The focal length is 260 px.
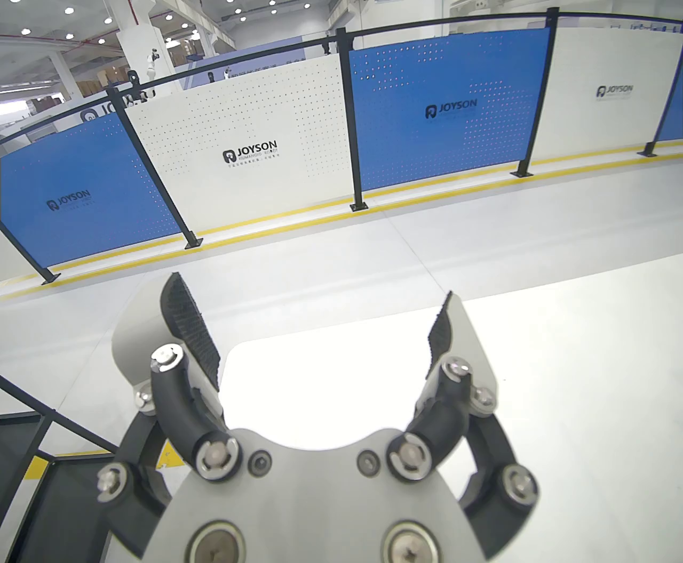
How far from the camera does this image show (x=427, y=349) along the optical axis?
0.401 metres

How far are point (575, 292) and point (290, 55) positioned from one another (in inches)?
72.48

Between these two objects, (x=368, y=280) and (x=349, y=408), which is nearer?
(x=349, y=408)

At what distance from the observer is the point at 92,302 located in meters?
1.772

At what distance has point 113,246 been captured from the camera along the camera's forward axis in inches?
81.18

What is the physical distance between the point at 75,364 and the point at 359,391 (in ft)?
5.927

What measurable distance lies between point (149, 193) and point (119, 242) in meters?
0.565

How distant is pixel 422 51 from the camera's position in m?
1.506

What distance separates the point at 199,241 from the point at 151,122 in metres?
0.876

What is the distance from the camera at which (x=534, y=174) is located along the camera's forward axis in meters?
1.965

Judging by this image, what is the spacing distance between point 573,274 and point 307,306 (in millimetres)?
1372

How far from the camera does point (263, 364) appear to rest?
1.415ft

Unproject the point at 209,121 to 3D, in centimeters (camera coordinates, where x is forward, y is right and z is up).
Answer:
(160.4, -73.0, 105.2)

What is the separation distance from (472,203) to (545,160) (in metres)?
0.962

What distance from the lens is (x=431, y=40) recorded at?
1475 mm

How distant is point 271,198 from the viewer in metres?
2.003

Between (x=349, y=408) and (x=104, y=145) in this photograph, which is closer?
(x=349, y=408)

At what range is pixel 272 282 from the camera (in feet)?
5.241

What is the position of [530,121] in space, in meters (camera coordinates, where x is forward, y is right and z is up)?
(1.832, 1.589, 1.246)

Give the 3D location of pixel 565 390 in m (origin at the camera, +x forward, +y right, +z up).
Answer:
(0.315, 0.321, -0.140)

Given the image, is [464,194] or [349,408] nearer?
[349,408]
